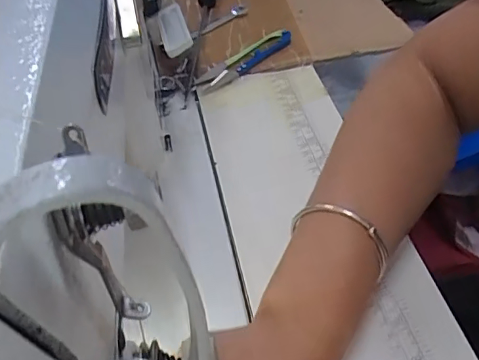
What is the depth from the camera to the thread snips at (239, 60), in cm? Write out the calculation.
Edges: (197, 87), (290, 32)
Actual size parallel to the image plane: about 11.5 cm
Apparent size = sqrt((290 - 197)^2 + (87 - 32)^2) = 108 px
Focal length: about 510 px
Depth = focal length * actual size / apparent size = 510 * 11.5 / 108 = 54.3 cm
